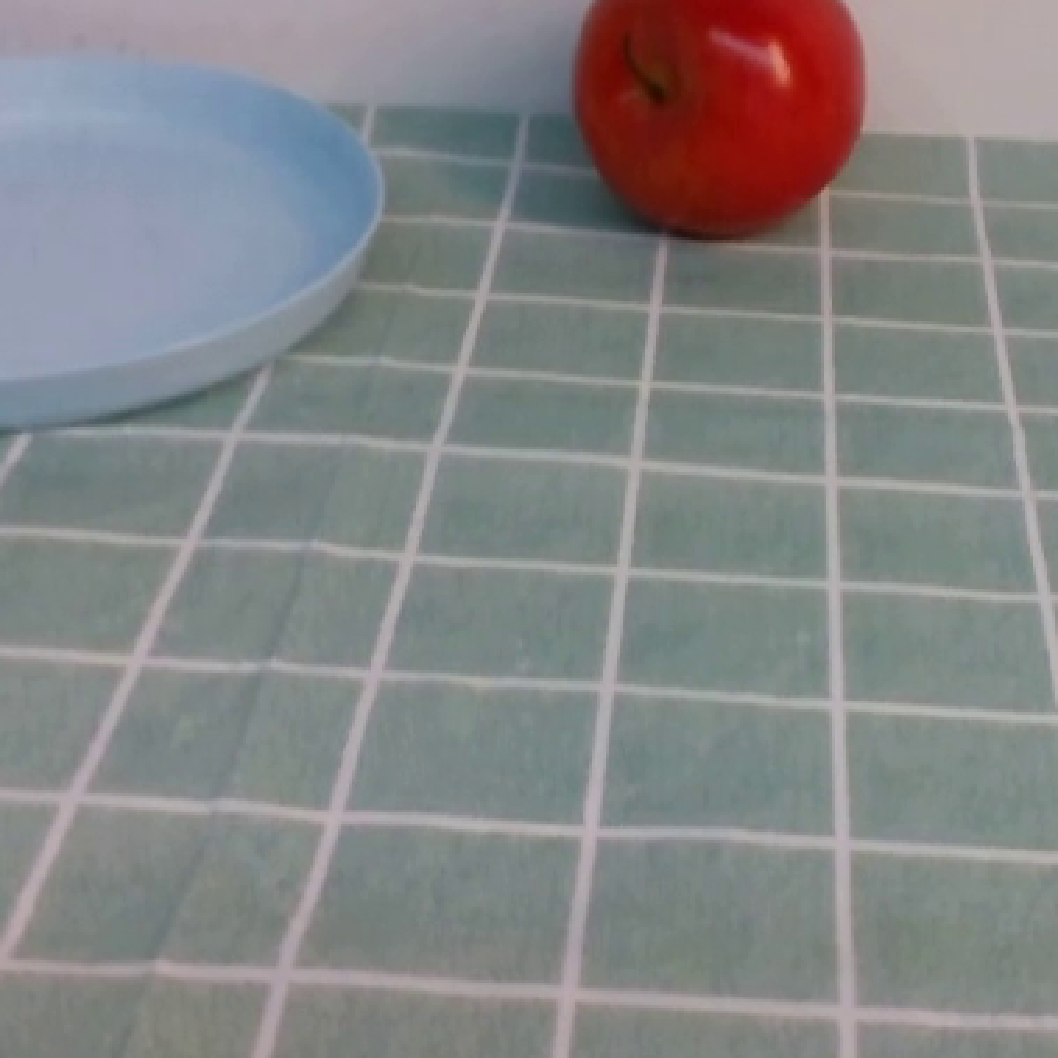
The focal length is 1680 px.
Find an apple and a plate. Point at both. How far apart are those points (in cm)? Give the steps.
Apple: pixel (718, 93), depth ≈ 42.6 cm
Plate: pixel (62, 224), depth ≈ 43.9 cm
Offset across the image ≈ 17.2 cm
Depth offset = 43.9 − 42.6 = 1.3 cm
Straight-line distance = √(offset across the image² + depth offset²) = √(17.2² + 1.3²) = 17.2 cm
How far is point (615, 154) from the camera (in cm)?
44.5
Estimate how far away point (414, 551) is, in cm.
36.0
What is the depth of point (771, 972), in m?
0.289
